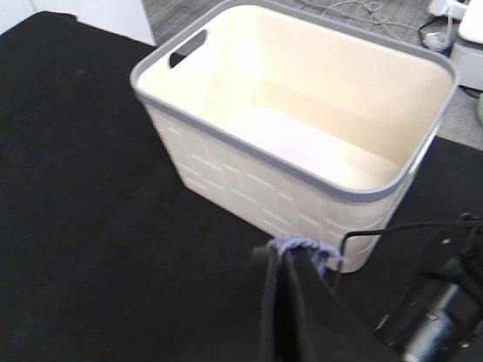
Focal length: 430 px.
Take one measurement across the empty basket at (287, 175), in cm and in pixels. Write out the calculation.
Physical size ≈ 31.1 cm
Edge pixels: (249, 222), (314, 15)
Apparent size = √((314 − 249)² + (222 − 15)²) = 217 px
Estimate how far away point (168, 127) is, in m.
0.55
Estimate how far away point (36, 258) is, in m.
0.61
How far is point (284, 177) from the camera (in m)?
0.47
